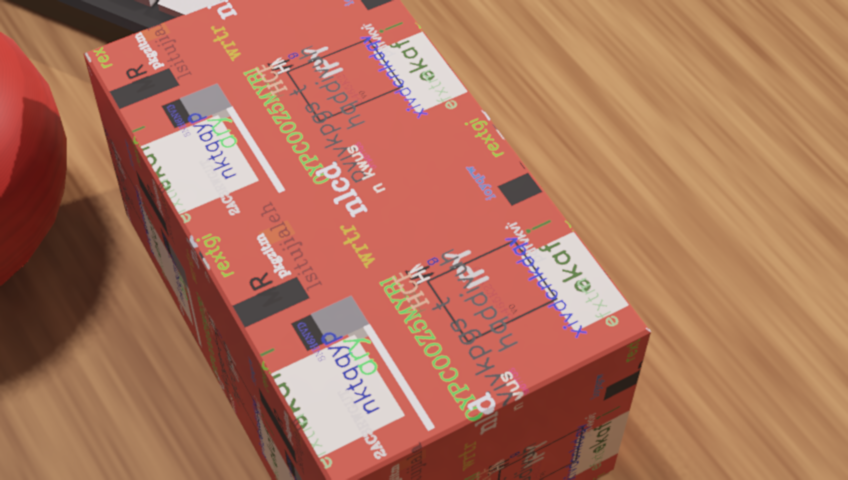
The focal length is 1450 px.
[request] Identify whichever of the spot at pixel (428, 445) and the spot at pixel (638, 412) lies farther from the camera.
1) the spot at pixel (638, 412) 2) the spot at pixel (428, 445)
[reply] 1
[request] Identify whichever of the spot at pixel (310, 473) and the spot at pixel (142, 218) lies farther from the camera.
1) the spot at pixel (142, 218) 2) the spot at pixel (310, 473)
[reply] 1
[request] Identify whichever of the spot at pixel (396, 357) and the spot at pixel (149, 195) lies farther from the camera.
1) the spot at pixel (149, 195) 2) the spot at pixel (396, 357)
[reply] 1
